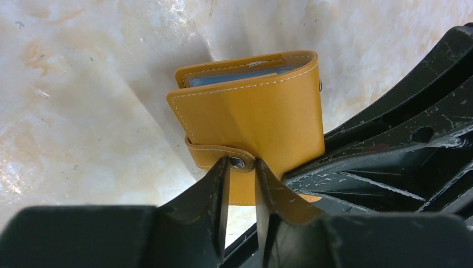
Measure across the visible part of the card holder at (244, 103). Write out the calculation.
Physical span ≈ 7.8 cm
Opposite edges: (185, 140), (321, 121)
Apparent span = √((321 - 185)² + (140 - 121)²) = 137 px
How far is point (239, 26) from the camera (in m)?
0.165
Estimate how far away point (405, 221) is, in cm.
3.2
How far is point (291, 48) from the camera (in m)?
0.192
